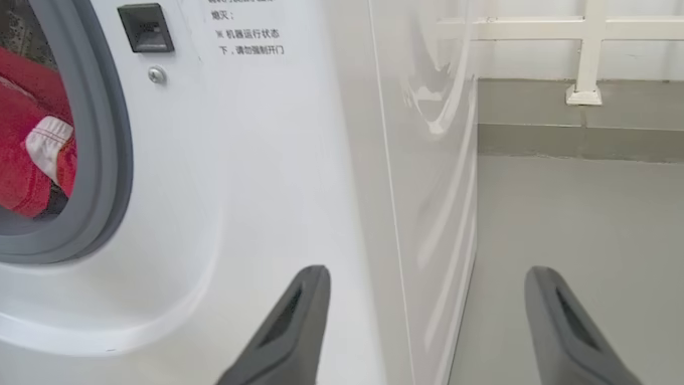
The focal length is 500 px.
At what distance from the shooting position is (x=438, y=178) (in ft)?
1.304

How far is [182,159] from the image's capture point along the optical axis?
0.918ft

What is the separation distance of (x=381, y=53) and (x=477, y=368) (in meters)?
0.454

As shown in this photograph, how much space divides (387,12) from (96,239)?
24.6 cm

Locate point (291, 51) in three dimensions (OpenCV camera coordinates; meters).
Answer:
(-0.020, -0.056, 0.201)

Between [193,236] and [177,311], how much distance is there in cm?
6.2

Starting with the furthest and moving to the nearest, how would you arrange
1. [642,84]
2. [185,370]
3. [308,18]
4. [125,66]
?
[642,84] → [185,370] → [125,66] → [308,18]

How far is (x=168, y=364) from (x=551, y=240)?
584 mm

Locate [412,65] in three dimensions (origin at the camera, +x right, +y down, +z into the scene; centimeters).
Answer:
(4.3, -7.8, 30.2)

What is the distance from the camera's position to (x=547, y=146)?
928 mm

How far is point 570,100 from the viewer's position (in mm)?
959

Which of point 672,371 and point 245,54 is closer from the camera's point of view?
point 245,54

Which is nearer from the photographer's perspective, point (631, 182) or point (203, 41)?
point (203, 41)

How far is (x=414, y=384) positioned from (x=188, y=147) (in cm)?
23.9

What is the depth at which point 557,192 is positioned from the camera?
0.832m

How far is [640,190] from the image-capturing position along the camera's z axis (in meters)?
0.806

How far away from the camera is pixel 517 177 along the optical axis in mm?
885

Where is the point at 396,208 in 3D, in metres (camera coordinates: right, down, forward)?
(0.032, 0.010, 0.293)

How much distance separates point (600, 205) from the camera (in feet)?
2.594

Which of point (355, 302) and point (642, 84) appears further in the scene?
point (642, 84)

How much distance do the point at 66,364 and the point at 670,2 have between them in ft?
3.639

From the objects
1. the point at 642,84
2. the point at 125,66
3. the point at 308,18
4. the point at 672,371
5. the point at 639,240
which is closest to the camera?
the point at 308,18

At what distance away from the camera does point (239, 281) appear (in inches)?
11.54
